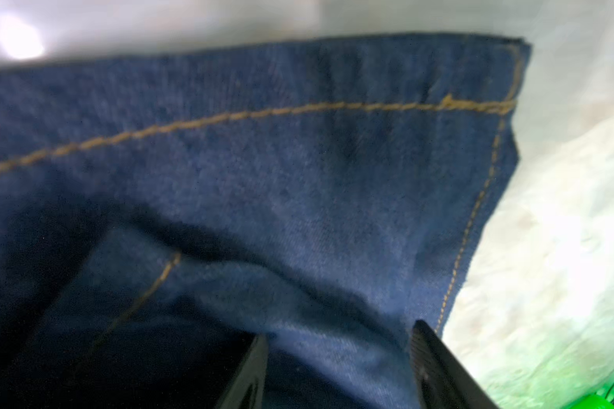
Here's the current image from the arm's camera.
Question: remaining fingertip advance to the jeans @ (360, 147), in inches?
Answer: about 0.3 in

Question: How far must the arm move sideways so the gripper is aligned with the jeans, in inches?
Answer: right 0.3 in

